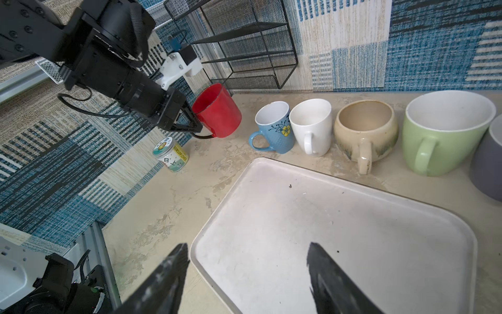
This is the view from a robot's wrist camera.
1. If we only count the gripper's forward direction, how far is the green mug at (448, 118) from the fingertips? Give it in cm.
20.3 cm
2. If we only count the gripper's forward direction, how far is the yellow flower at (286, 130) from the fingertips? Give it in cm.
32.2 cm
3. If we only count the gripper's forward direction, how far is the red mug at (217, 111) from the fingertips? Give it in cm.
29.4 cm
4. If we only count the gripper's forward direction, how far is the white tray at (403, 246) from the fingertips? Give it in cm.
10.6 cm
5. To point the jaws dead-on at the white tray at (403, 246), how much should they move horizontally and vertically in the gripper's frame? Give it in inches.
right 8.5 in; down 5.0 in
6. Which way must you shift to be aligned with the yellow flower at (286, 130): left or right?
right
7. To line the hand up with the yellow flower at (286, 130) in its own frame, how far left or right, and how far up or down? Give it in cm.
right 8.5 cm; down 4.3 cm
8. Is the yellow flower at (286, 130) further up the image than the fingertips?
yes
